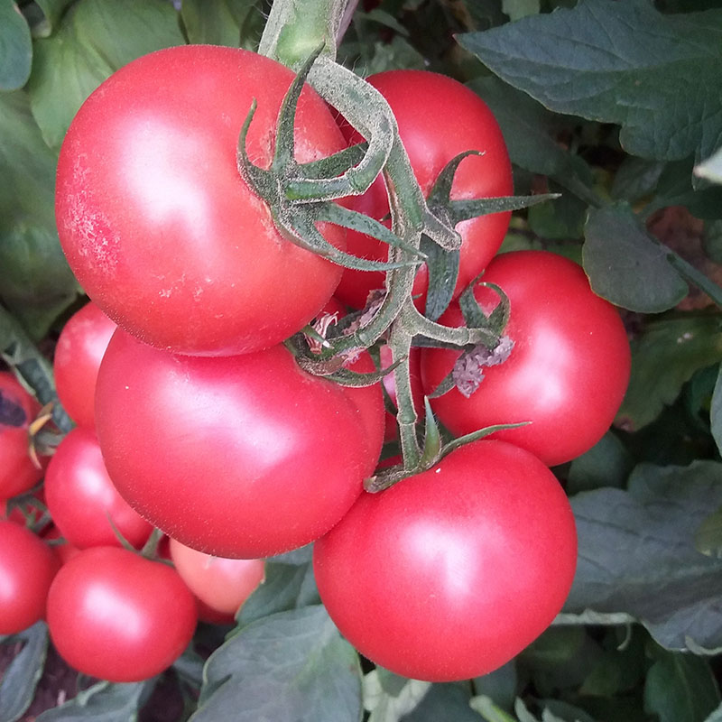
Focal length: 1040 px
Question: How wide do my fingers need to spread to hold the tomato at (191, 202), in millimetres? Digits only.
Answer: 76

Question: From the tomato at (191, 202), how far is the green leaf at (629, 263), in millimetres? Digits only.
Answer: 170

